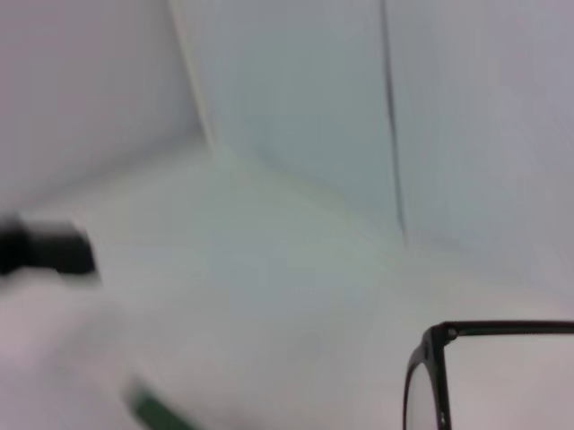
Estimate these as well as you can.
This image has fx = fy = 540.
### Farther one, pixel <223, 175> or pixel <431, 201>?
Pixel <223, 175>.

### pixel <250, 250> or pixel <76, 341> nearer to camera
Pixel <76, 341>.

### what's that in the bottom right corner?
black-framed glasses

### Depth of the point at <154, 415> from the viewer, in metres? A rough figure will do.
0.47 metres.

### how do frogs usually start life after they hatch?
Most frogs hatch as tadpoles that live in water.

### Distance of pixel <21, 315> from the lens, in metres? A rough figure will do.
0.63 metres.

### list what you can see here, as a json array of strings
["black-framed glasses", "blurry black object", "blurry dark green object", "pale surface", "light grey panels"]

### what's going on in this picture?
A pair of black-framed glasses is partly in view at the lower right of a pale surface, with blurry dark shapes on the left and light panels behind.

